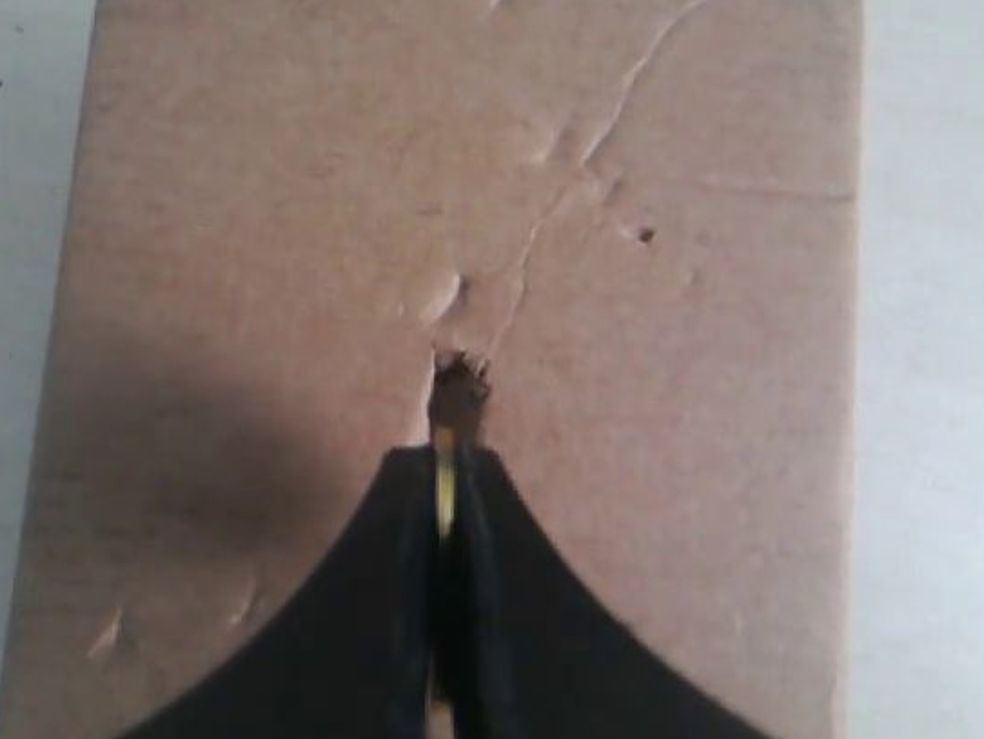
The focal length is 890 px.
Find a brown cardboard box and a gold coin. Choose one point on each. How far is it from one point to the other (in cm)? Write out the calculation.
Brown cardboard box: pixel (411, 153), depth: about 15.0 cm
Gold coin: pixel (445, 498), depth: about 10.1 cm
Gap across the image: about 4.6 cm
Depth gap = 15.0 - 10.1 = 4.9 cm
Total distance = sqrt(gap across the image^2 + depth gap^2) = sqrt(4.6^2 + 4.9^2) = 6.7 cm
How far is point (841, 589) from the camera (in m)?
0.148
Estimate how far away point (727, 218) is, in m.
0.154
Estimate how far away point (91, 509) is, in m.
0.139
